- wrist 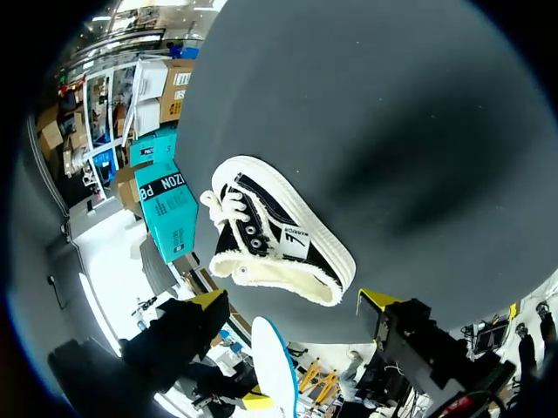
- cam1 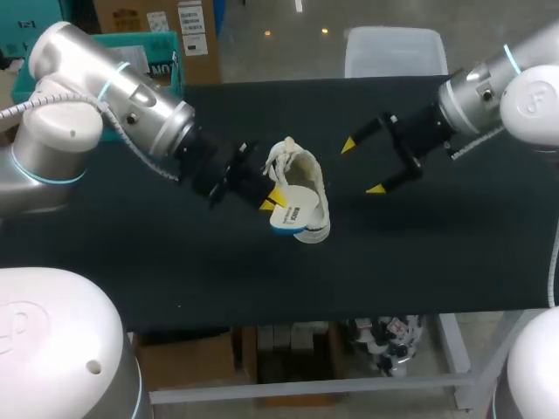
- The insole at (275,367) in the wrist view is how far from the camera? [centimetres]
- I'd say 16.5 centimeters.
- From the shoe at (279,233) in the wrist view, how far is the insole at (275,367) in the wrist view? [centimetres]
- They're about 16.3 centimeters apart.
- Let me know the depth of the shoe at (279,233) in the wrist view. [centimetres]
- I'd say 21.0 centimeters.
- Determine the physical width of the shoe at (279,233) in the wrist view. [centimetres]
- Close to 13.9 centimeters.
